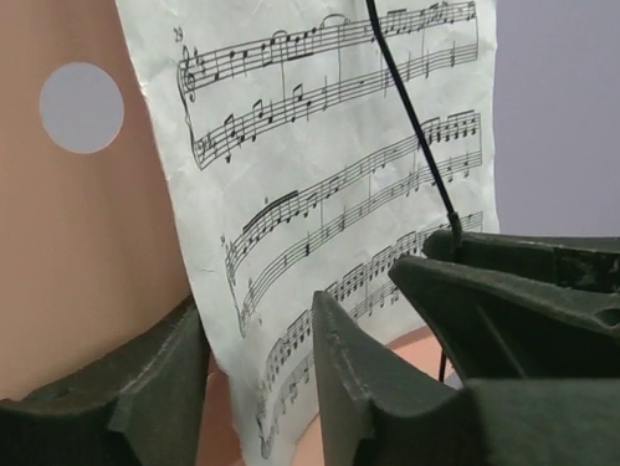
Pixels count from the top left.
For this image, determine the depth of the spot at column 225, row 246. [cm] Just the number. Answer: 13.6
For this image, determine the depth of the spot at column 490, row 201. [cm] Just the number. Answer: 26.8
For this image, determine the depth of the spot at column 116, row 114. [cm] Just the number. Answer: 10.9
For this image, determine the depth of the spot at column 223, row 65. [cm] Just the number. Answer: 12.8
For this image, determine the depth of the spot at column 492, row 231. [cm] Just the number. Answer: 27.6
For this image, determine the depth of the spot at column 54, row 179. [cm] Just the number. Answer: 10.3
